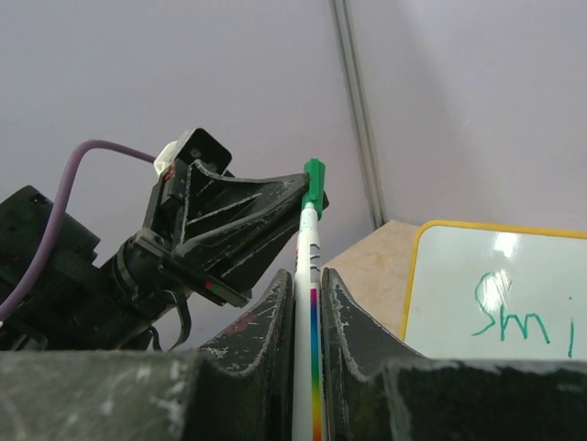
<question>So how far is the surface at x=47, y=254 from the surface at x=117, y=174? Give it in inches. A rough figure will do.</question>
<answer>16</answer>
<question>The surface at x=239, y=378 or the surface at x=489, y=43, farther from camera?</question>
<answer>surface at x=489, y=43</answer>
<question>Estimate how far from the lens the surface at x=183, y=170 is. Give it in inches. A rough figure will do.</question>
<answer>11</answer>
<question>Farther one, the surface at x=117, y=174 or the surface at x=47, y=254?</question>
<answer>surface at x=117, y=174</answer>
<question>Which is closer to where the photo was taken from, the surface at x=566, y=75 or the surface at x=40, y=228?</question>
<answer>surface at x=40, y=228</answer>
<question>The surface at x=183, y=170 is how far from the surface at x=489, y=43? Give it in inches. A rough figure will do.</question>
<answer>23</answer>
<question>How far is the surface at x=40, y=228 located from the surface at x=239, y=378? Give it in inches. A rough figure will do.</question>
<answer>11</answer>
